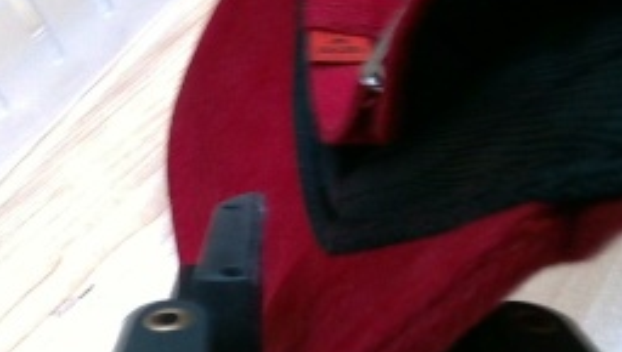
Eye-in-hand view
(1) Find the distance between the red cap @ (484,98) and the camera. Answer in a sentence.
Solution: From where the picture was taken, the red cap @ (484,98) is about 82 mm away.
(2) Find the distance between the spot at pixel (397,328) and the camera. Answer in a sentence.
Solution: From where the picture was taken, the spot at pixel (397,328) is about 72 mm away.
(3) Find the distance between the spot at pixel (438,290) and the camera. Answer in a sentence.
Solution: From where the picture was taken, the spot at pixel (438,290) is about 70 mm away.
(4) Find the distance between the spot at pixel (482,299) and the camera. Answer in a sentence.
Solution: From where the picture was taken, the spot at pixel (482,299) is about 69 mm away.
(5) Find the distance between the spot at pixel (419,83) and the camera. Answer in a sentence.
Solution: From where the picture was taken, the spot at pixel (419,83) is about 88 mm away.
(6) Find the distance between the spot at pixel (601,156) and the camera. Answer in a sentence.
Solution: From where the picture was taken, the spot at pixel (601,156) is about 65 mm away.
